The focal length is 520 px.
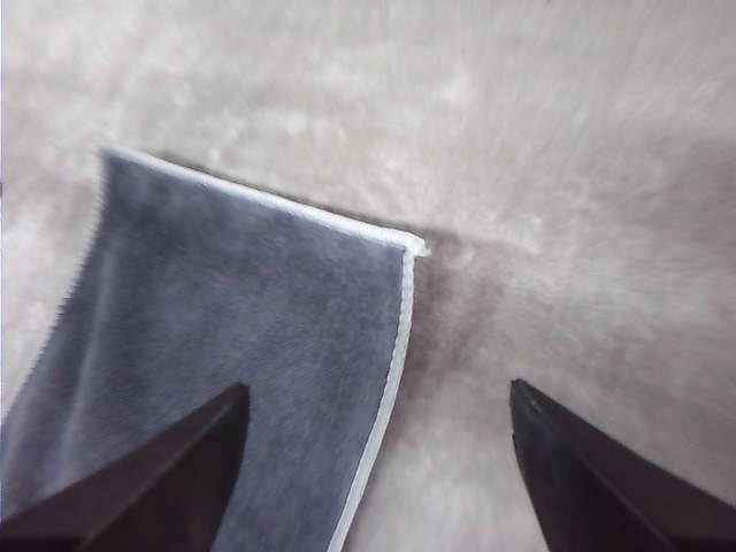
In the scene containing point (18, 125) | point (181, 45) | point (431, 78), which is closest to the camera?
point (431, 78)

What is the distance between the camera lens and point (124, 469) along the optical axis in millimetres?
84

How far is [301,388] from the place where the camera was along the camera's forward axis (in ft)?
0.71

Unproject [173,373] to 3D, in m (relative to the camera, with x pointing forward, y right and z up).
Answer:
(0.251, -0.099, -0.048)

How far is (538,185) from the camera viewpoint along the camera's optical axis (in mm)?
203

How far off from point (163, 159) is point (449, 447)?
0.802 feet

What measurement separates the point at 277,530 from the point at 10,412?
7.53 inches

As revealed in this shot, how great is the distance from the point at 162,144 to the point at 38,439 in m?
0.18

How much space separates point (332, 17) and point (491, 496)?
0.26 metres

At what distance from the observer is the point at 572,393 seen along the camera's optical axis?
172 millimetres

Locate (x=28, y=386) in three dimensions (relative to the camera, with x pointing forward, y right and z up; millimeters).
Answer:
(290, -195, -63)

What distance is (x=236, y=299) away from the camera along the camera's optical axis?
251 mm

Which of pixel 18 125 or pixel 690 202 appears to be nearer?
pixel 690 202

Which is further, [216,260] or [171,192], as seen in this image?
[171,192]

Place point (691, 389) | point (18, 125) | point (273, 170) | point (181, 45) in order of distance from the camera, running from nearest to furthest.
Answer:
point (691, 389)
point (273, 170)
point (181, 45)
point (18, 125)

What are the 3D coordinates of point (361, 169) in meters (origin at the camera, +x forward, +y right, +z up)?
(0.247, -0.008, 0.050)

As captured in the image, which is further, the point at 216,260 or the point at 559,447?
the point at 216,260

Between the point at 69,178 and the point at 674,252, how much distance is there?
0.36 meters

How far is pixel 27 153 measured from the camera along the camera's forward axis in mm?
398

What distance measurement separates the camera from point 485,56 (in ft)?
0.78

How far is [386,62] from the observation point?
26.4 cm

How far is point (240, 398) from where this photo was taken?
0.381ft

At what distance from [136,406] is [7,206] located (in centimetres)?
23.4
